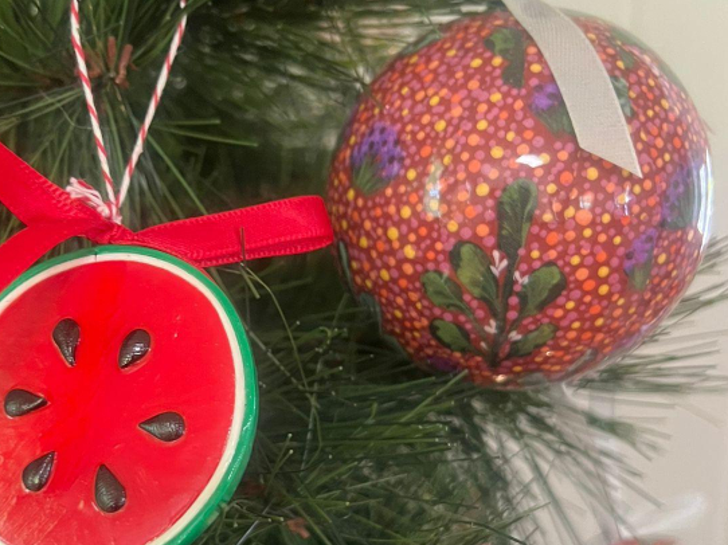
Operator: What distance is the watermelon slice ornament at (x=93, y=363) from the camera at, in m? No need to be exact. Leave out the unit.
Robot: 0.28
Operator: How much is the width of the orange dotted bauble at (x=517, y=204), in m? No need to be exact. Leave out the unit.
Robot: 0.07
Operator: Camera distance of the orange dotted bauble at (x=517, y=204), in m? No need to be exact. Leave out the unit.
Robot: 0.26
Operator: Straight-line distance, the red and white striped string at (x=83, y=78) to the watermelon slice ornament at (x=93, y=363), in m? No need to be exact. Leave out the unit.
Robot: 0.06
